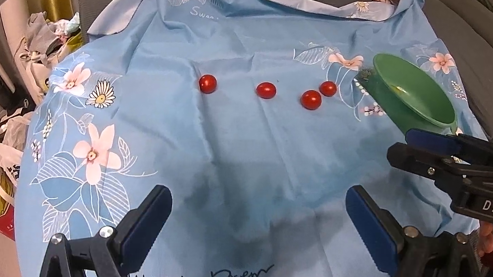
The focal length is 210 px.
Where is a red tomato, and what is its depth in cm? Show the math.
Pixel: (311, 99)
Endpoints: (300, 99), (321, 99)
Span in the image = 321 - 300 = 21 px
Physical span: about 3.3 cm
Distance from the camera = focal length * physical span / span in the image = 210 * 3.3 / 21 = 33.0 cm
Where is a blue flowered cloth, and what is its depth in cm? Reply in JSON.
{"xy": [259, 258], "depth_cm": 15.6}
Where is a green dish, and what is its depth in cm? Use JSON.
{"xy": [407, 94], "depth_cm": 39.0}
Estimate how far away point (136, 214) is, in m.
0.074
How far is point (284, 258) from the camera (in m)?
0.158
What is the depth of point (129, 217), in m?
0.071
